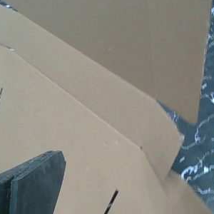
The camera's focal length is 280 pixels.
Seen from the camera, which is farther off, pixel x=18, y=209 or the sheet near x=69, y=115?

the sheet near x=69, y=115

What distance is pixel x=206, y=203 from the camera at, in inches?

14.7in

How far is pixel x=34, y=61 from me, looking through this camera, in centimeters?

41.4cm

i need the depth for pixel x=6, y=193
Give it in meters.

0.101m

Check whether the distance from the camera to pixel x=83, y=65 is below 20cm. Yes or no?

no

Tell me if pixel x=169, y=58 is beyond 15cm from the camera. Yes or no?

yes

